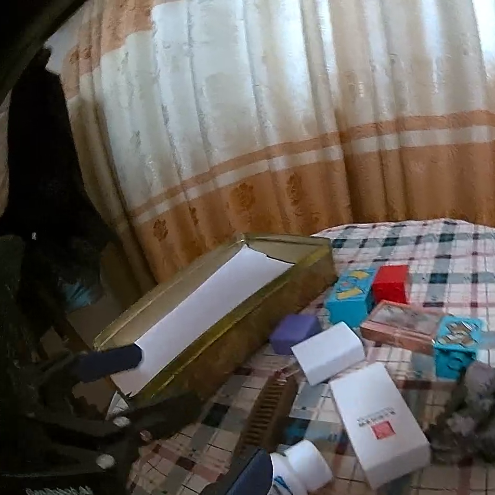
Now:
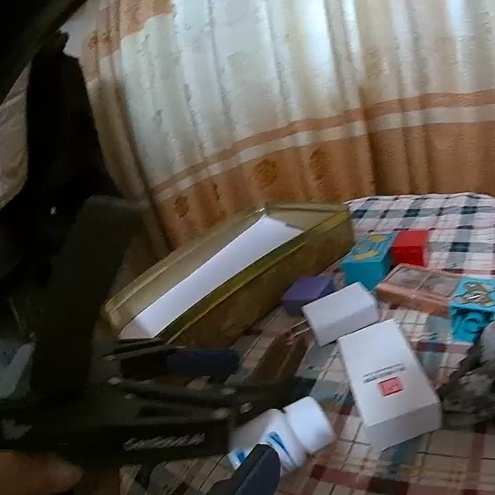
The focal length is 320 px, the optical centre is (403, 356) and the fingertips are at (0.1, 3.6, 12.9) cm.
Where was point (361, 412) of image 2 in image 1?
[356, 453]
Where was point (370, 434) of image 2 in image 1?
[367, 473]
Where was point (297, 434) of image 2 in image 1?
[298, 476]
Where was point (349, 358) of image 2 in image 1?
[341, 402]
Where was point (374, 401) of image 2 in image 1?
[368, 444]
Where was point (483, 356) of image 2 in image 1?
[467, 397]
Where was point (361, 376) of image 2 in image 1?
[355, 420]
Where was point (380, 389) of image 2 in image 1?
[373, 433]
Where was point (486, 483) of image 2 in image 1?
out of view
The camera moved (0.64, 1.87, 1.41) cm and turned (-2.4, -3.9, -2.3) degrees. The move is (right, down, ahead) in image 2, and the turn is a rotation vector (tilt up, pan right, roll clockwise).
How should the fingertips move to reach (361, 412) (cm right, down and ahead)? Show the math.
Same point in image 1: (356, 453)
Lens distortion: too large to triangulate
Estimated depth ≈ 16.2 cm
Right of the camera = (x − centre x) × depth / focal length = (361 − 403) × 16.2 / 320 = -2.1 cm
Down from the camera = (y − centre y) × depth / focal length = (412 − 356) × 16.2 / 320 = 2.8 cm
From the fingertips = (right, down, depth) − fingertips = (-2.1, 2.8, 16.2) − (0.1, 3.6, 12.9) = (-2.2, -0.8, 3.3) cm
If I closed now, would that point be between the fingertips? no
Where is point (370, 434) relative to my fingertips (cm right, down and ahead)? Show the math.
Same point in image 1: (367, 473)
Lens distortion: too large to triangulate
Estimated depth ≈ 16.0 cm
Right of the camera = (x − centre x) × depth / focal length = (370 − 403) × 16.0 / 320 = -1.6 cm
Down from the camera = (y − centre y) × depth / focal length = (434 − 356) × 16.0 / 320 = 3.9 cm
From the fingertips = (right, down, depth) − fingertips = (-1.6, 3.9, 16.0) − (0.1, 3.6, 12.9) = (-1.7, 0.3, 3.1) cm
If I closed now, would that point be between the fingertips? no
